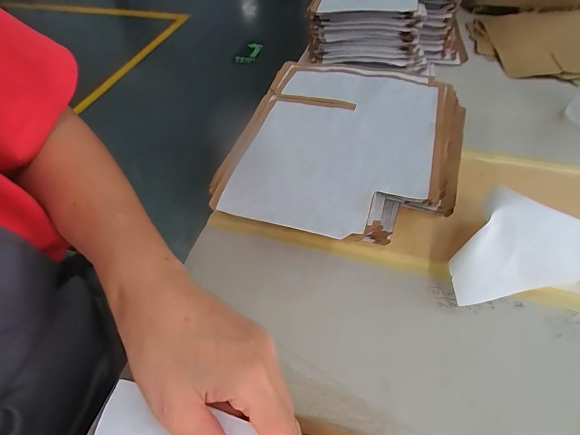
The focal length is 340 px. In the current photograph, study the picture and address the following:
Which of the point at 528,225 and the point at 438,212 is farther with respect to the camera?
the point at 438,212

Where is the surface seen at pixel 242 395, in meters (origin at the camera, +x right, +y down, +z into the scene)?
(-0.025, 0.096, 0.186)

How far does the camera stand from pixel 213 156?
2.494 meters

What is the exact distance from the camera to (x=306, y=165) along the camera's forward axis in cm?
33.4

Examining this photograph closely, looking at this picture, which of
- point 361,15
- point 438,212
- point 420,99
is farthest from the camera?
point 361,15

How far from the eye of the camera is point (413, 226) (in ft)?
1.102

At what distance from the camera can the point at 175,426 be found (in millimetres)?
189

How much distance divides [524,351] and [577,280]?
0.274 feet

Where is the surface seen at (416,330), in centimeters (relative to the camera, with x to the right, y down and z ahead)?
(10.3, 9.2, 27.3)

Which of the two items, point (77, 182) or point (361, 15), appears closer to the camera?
point (77, 182)

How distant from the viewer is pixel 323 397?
0.811ft

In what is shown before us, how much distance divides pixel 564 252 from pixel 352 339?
0.639ft

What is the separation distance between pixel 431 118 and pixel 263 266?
23.4 centimetres

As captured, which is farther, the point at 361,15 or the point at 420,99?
the point at 361,15

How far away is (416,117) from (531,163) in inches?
5.72

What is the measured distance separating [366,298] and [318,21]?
397mm

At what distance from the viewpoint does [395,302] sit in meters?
0.290

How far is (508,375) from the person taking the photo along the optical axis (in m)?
0.248

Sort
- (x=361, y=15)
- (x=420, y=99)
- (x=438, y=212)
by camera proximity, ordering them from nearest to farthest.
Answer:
(x=438, y=212), (x=420, y=99), (x=361, y=15)

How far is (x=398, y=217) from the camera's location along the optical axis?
1.121 ft

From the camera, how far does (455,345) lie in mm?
264

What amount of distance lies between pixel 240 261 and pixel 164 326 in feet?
0.446

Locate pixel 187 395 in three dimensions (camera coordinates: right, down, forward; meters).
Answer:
(-0.055, 0.097, 0.188)
